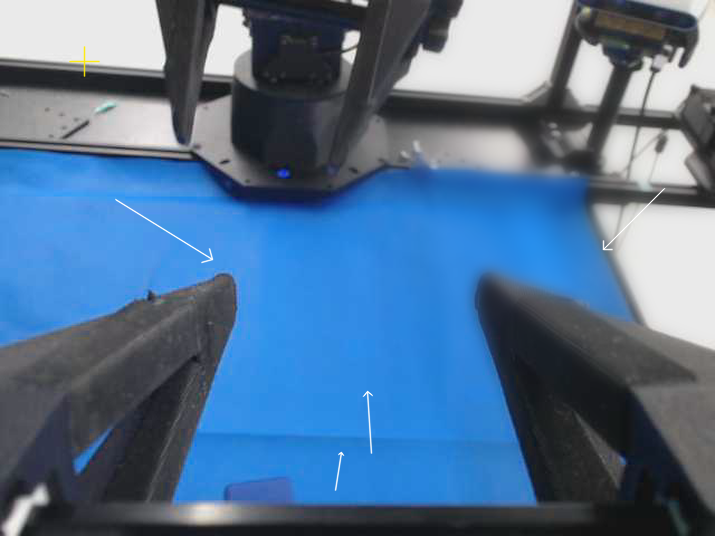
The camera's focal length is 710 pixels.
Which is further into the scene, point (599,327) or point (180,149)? Point (180,149).
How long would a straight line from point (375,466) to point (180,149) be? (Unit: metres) 0.381m.
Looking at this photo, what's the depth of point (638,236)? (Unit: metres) 0.704m.
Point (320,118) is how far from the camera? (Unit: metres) 0.657m.
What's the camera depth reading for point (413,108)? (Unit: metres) 0.838m.
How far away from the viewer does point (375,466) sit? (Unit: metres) 0.481m.
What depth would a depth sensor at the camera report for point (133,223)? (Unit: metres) 0.636m.
